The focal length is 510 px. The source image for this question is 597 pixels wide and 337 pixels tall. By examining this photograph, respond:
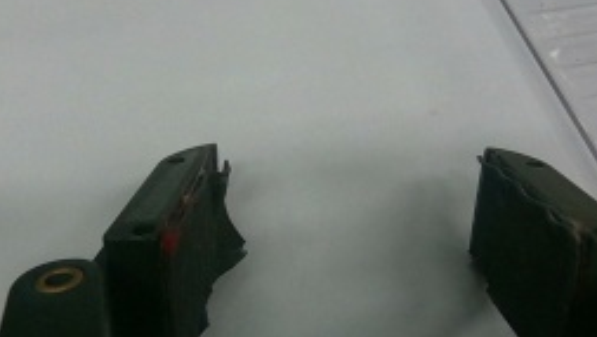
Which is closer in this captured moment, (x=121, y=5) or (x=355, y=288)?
(x=355, y=288)

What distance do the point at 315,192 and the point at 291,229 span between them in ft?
0.040

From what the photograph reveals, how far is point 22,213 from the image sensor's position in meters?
0.128

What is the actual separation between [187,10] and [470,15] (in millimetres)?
91

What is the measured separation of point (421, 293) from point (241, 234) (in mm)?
45

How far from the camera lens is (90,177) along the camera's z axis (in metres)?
0.133

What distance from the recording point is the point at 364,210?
0.426 ft

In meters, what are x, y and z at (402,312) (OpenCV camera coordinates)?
(0.024, 0.033, 0.117)

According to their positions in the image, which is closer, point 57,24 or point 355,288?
point 355,288

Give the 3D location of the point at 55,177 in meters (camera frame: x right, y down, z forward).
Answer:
(-0.063, 0.002, 0.133)

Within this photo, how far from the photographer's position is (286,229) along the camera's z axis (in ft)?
0.417

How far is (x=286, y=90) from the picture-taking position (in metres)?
0.148

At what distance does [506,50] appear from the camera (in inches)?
6.17

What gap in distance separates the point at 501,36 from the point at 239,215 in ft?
0.328

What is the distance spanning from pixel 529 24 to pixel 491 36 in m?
0.014

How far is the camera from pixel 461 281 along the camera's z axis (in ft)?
0.370

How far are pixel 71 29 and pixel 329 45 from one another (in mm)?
80

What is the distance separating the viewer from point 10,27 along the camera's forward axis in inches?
6.30

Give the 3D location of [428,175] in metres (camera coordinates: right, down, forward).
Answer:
(0.034, 0.002, 0.135)

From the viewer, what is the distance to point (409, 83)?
150 mm
